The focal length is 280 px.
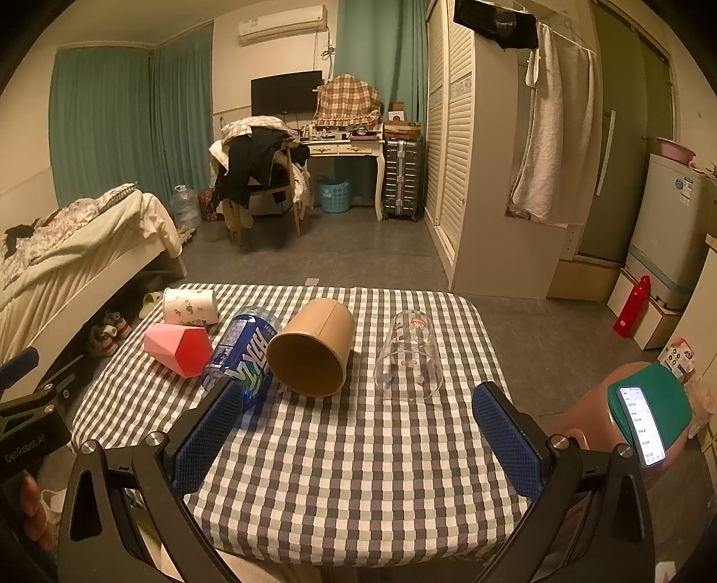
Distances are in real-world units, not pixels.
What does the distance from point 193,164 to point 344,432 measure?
11.870ft

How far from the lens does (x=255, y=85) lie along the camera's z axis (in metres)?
2.03

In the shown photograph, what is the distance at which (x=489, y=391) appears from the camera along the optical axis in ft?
0.31

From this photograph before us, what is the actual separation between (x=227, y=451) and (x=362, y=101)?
269.4 centimetres

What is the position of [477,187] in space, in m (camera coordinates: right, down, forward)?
(0.532, -0.511, 1.090)

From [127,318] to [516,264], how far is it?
2.20 m

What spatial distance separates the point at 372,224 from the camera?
2.32 m

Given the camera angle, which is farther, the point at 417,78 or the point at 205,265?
the point at 417,78

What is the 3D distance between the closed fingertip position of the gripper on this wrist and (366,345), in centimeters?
24.7

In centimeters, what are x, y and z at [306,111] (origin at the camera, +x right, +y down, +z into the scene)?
(-51.6, -183.7, 220.2)

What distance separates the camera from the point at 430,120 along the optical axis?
2.03 metres

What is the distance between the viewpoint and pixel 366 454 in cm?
24.3

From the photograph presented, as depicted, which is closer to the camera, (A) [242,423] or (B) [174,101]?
(A) [242,423]

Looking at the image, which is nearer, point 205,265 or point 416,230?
point 205,265

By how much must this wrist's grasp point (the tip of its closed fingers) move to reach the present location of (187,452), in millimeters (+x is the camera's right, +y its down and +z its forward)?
(-52, 8, -68)

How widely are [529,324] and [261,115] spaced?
115.32 inches

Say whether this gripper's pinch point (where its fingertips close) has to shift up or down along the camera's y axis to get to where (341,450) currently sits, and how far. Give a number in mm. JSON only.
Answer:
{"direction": "down", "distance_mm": 112}

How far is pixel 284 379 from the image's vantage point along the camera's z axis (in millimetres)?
298

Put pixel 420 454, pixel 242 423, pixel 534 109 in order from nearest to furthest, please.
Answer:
pixel 420 454 → pixel 242 423 → pixel 534 109

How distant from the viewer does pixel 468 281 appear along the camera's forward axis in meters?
1.38

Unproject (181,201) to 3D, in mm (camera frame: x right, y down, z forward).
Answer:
(-1768, -991, 2209)

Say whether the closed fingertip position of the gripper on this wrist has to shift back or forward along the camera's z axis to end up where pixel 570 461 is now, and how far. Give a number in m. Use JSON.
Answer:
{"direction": "back", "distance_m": 0.078}

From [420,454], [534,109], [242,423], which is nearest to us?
[420,454]

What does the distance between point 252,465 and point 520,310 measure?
1465 millimetres

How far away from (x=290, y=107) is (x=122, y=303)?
2.28 metres

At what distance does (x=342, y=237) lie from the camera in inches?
81.44

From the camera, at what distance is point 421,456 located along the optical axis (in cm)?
23.8
